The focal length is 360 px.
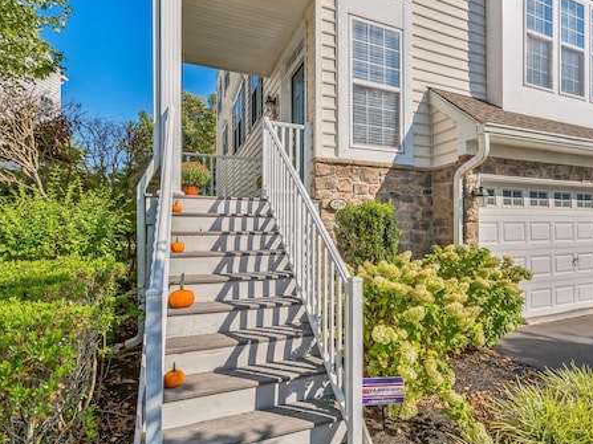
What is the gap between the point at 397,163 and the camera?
5539 millimetres

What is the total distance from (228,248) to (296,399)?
181 centimetres

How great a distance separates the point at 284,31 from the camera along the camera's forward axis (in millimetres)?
6305

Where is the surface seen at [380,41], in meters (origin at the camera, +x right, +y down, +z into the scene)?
(1.31, -2.77, 5.46)

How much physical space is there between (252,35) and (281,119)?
1.51 metres

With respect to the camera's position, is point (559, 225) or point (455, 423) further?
point (559, 225)

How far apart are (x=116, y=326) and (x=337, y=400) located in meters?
2.69

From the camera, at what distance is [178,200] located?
14.6 feet

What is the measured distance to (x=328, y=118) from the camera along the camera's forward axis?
5237mm

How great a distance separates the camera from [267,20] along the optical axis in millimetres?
6037

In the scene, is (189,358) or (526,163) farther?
(526,163)

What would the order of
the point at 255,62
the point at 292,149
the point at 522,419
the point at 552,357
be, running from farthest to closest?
the point at 255,62, the point at 292,149, the point at 552,357, the point at 522,419

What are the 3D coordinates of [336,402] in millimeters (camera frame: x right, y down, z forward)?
(307, 1335, 2631)

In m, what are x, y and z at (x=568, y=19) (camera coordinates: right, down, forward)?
(4.98, -3.71, 6.11)

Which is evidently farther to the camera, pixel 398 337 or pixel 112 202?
pixel 112 202

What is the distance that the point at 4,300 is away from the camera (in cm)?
252

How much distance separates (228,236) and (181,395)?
188cm

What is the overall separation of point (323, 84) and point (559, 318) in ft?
17.6

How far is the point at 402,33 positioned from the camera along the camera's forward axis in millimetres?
5544

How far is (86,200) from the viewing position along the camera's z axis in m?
5.07

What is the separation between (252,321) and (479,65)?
5837 millimetres

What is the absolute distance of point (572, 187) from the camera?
5.82 m

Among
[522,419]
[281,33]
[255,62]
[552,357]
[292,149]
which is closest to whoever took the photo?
[522,419]
